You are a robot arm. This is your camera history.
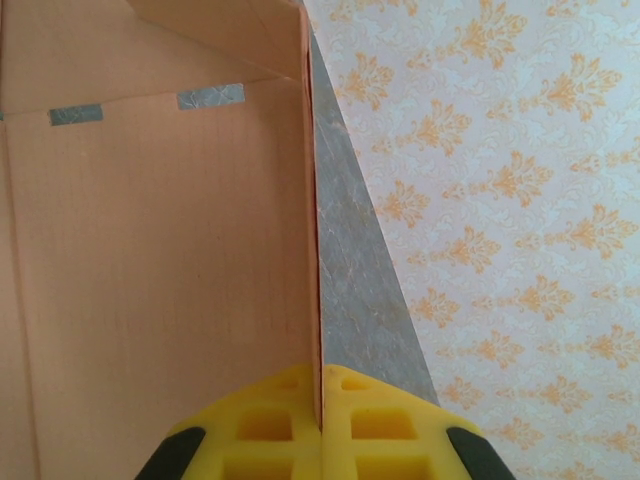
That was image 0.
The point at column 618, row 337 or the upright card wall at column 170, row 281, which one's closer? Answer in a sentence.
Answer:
Looking at the upright card wall at column 170, row 281 and the point at column 618, row 337, what sits nearer the lens is the upright card wall at column 170, row 281.
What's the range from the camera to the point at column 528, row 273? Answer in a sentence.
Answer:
The distance from the camera to the point at column 528, row 273 is 435 mm.
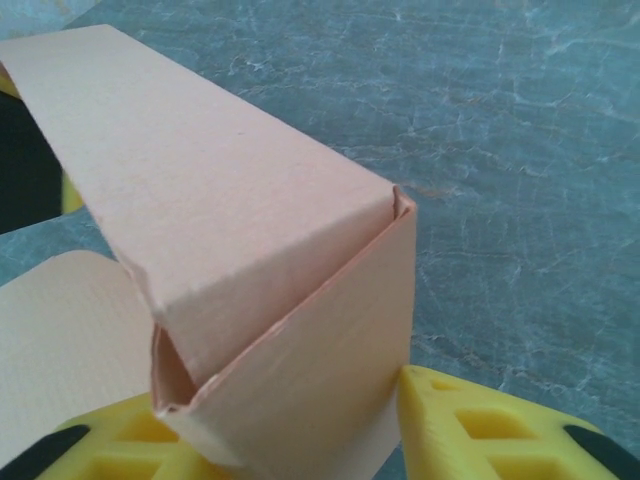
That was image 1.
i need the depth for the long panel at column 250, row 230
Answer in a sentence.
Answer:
From the lens, the long panel at column 250, row 230 is about 58 mm away.
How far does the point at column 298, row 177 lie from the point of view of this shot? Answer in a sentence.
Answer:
The z-distance from the camera to the point at column 298, row 177 is 68 mm.
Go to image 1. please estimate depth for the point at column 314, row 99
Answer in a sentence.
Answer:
The picture puts the point at column 314, row 99 at a depth of 325 mm.
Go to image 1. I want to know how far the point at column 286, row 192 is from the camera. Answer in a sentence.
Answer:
The scene depth at the point at column 286, row 192 is 65 mm.
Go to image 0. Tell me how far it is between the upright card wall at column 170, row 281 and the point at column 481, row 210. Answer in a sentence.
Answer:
The vector from the upright card wall at column 170, row 281 to the point at column 481, row 210 has a length of 384 mm.
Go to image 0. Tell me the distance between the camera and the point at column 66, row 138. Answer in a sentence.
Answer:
From where the picture was taken, the point at column 66, row 138 is about 113 mm away.
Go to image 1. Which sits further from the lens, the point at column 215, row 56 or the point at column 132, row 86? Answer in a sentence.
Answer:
Between the point at column 132, row 86 and the point at column 215, row 56, the one lying at greater depth is the point at column 215, row 56.
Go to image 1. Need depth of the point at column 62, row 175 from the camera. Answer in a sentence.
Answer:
From the lens, the point at column 62, row 175 is about 138 mm away.
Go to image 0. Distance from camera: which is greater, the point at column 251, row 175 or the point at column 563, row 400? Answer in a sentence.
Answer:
For the point at column 251, row 175 versus the point at column 563, row 400, the deeper object is the point at column 563, row 400.
